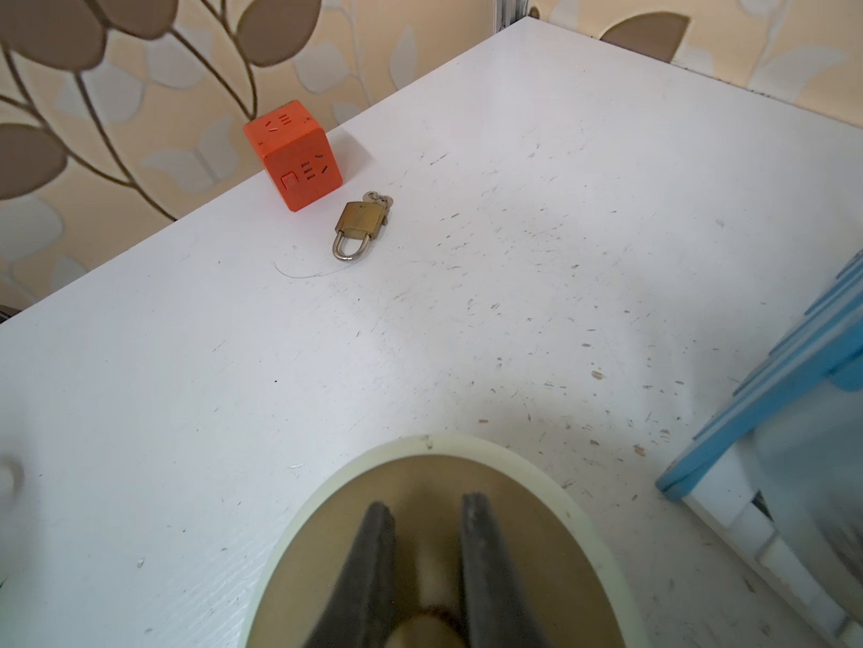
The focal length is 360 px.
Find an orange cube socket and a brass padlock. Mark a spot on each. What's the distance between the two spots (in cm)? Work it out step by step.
Orange cube socket: pixel (284, 133), depth ≈ 31.9 cm
Brass padlock: pixel (363, 217), depth ≈ 31.8 cm
Gap in the image plane ≈ 9.8 cm
Depth gap = 31.9 - 31.8 = 0.1 cm
Distance = √(gap in the image plane² + depth gap²) = √(9.8² + 0.1²) = 9.8 cm
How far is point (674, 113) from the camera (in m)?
0.348
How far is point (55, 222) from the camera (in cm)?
37.2
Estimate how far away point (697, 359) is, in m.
0.224
